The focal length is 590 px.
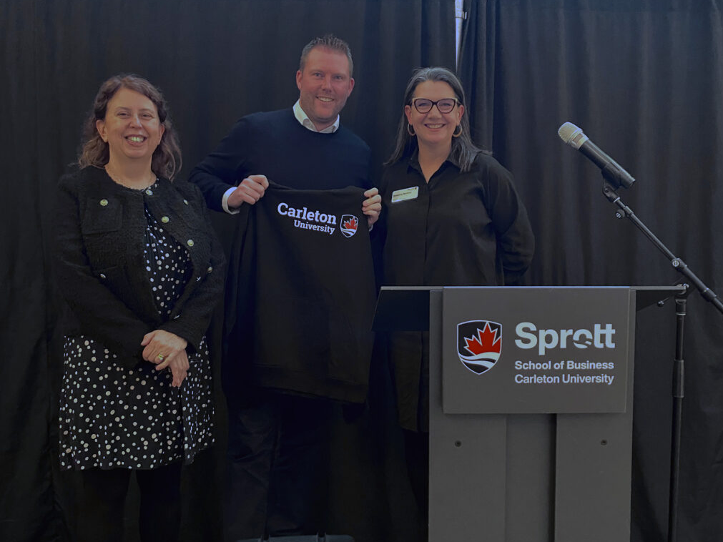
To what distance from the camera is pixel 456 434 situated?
54.8 inches

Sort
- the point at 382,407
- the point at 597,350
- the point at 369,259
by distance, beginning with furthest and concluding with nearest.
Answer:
1. the point at 382,407
2. the point at 369,259
3. the point at 597,350

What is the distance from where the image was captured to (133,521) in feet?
8.38

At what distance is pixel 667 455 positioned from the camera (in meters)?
2.61

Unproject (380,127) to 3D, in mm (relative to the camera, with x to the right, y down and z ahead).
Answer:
(80, -615, 2539)

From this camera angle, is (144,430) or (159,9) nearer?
(144,430)

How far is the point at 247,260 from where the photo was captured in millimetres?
2116

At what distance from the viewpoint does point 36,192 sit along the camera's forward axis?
2.49 m

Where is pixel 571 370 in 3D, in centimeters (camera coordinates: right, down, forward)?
(49, 23, 138)

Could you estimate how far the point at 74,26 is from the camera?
2.45 m

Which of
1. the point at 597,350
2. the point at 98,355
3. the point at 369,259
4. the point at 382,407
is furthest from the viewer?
the point at 382,407

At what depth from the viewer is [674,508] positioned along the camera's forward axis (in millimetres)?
1983

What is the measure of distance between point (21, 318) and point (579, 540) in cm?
228

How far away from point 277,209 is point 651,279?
5.51 ft

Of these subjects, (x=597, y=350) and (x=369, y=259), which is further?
(x=369, y=259)

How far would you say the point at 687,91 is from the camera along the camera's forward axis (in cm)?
259

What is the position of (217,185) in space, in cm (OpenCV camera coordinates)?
(-53, -31, 216)

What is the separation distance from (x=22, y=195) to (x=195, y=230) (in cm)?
108

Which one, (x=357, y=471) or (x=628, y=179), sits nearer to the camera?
(x=628, y=179)

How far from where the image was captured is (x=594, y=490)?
54.9 inches

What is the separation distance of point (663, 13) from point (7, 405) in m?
3.26

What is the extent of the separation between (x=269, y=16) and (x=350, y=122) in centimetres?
56

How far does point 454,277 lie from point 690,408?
4.59ft
